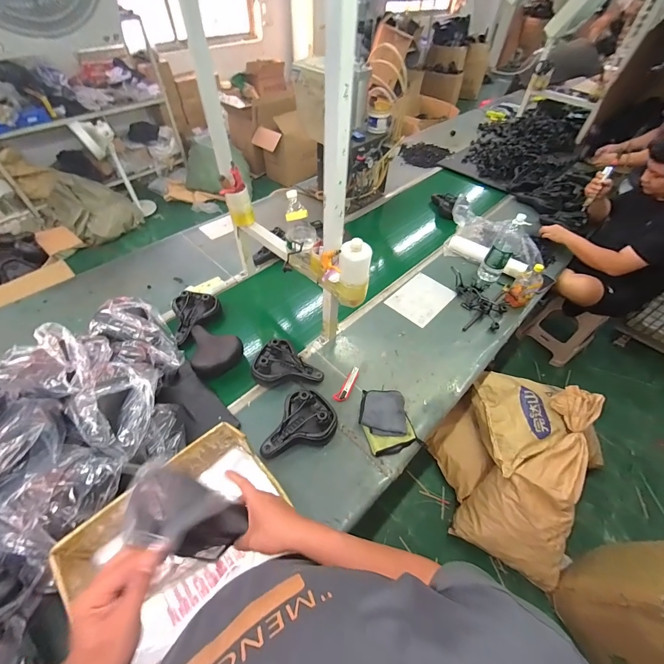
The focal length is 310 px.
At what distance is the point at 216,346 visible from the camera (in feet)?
3.667

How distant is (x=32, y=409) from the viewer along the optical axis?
70.9cm

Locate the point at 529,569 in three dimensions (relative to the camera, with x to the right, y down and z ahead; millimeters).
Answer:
(818, 981, 1274)

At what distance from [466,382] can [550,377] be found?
1405 mm

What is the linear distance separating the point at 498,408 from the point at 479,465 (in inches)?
11.44

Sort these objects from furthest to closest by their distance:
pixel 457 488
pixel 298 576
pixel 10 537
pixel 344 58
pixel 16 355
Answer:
pixel 457 488 → pixel 16 355 → pixel 10 537 → pixel 344 58 → pixel 298 576

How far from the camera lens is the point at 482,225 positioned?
5.674 feet

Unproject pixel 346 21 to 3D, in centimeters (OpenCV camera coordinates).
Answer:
(2.4, -53.8, 53.4)

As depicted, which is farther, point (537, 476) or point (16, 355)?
point (537, 476)

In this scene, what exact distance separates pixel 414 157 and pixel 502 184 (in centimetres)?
63.2

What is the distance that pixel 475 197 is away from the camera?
2.188 m

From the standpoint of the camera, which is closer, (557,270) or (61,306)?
(61,306)

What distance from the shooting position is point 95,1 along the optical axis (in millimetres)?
671

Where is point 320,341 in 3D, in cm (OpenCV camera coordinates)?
(-4.8, 3.9, 124.3)

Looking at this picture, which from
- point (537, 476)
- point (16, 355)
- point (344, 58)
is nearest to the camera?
point (344, 58)

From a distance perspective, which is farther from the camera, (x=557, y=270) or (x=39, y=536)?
(x=557, y=270)

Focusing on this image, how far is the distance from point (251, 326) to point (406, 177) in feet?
5.294

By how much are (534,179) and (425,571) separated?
2.392m

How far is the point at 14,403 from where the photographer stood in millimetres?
792

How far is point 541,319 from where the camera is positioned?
6.727ft

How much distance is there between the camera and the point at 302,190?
1961 mm

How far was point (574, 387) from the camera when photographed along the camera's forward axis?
4.628ft

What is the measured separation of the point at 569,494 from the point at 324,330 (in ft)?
4.006
